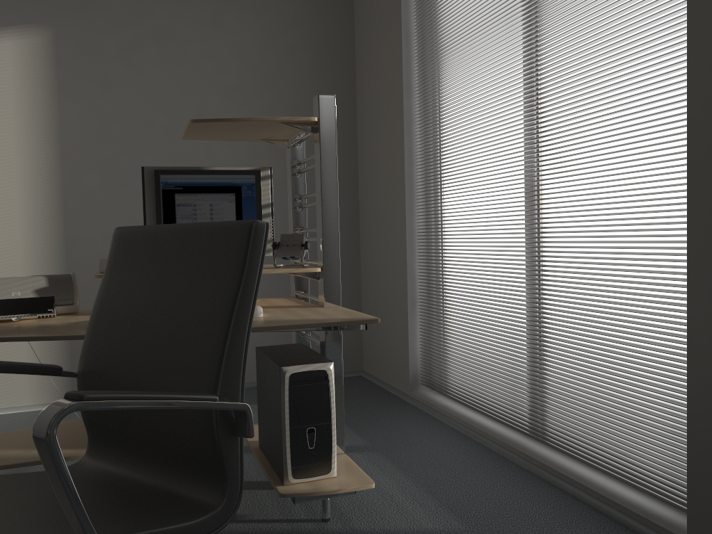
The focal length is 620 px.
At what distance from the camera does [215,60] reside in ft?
13.4

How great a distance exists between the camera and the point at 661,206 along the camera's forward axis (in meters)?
2.16

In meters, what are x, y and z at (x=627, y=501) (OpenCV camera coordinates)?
(0.95, 0.82, 2.17)

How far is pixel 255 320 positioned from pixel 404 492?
36.9 inches

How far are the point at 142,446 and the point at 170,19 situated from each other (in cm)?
338

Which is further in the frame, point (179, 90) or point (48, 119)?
point (179, 90)

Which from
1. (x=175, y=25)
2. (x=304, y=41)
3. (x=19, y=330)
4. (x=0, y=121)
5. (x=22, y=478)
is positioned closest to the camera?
(x=22, y=478)

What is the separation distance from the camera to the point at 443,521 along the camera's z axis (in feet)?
7.10

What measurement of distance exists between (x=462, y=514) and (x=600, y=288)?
0.97 m

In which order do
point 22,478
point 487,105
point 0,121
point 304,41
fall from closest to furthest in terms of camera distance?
1. point 22,478
2. point 487,105
3. point 0,121
4. point 304,41

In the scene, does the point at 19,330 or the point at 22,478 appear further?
the point at 19,330

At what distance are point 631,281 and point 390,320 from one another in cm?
202

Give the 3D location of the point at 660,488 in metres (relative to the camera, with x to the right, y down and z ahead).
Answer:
(1.01, 0.74, 2.06)

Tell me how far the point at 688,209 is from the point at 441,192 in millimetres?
1667

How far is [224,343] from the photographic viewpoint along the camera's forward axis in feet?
3.90

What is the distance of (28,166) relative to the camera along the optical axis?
12.2ft

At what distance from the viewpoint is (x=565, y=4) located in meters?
2.44

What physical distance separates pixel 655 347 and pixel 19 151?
357 cm

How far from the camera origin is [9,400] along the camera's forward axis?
3734 mm

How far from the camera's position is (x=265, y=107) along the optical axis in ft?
13.8

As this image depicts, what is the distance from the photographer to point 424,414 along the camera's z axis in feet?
11.4

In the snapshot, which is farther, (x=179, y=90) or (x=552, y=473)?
(x=179, y=90)

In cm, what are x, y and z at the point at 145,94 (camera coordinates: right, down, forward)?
(-134, -110, 394)
